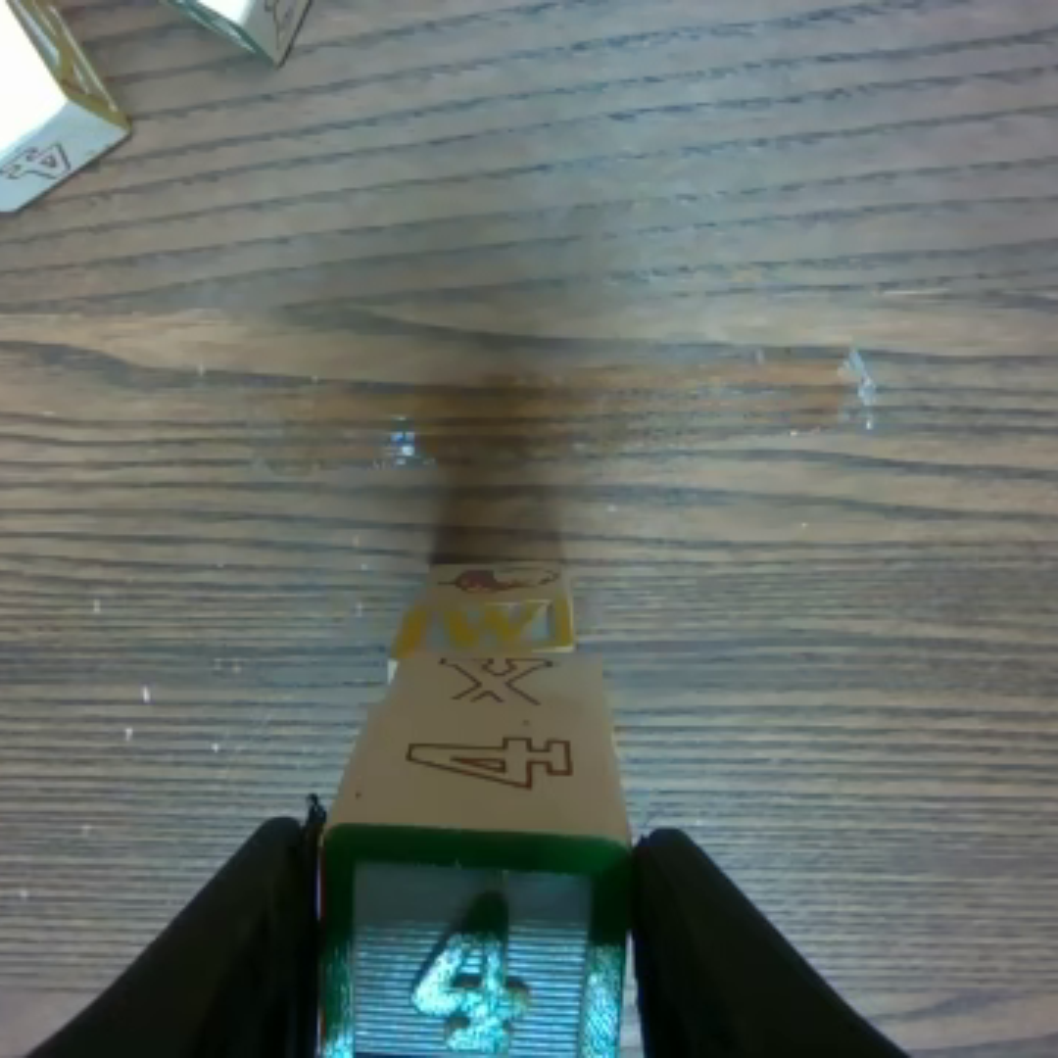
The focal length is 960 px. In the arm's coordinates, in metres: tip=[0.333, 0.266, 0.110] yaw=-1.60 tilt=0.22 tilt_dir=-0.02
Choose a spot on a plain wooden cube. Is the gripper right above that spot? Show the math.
Plain wooden cube: at (492, 606)
Where the gripper would land: (497, 875)
Gap right in the image ≈ -0.002 m
Gap up in the image ≈ 0.003 m
Image right, in the arm's axes = (cos(yaw), sin(yaw)) = (cos(-1.60), sin(-1.60)) = (-0.029, -1.000)
Image up, in the arm's axes = (-sin(yaw), cos(yaw)) = (1.000, -0.029)
Move = gap right * image right + gap up * image up = -0.002 * (-0.029, -1.000) + 0.003 * (1.000, -0.029) = (0.003, 0.002) m
Goal = tip + move = (0.333, 0.266) + (0.003, 0.002) = (0.336, 0.268) m
Distance to move = sqrt(0.003^2 + 0.002^2) = 0.004 m
Lined up (within 0.02 m)? 0.004 < 0.02, so yes
